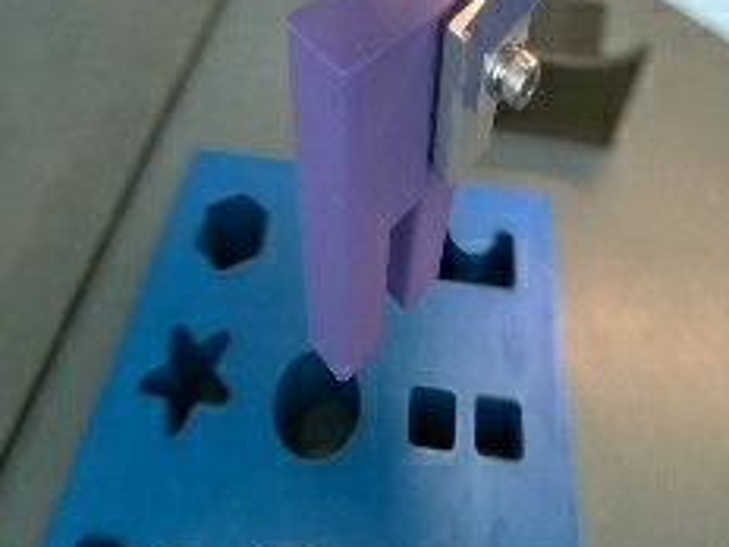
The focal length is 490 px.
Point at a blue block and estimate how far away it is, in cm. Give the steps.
Pixel: (450, 485)
Edges: (105, 385), (560, 385)
Apparent size = 560 − 105 = 455 px
True size ≈ 22.9 cm
Depth = focal length × true size / apparent size = 490 × 22.9 / 455 = 24.7 cm
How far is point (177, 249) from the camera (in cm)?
28.3
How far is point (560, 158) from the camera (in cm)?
39.8
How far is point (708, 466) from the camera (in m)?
0.283
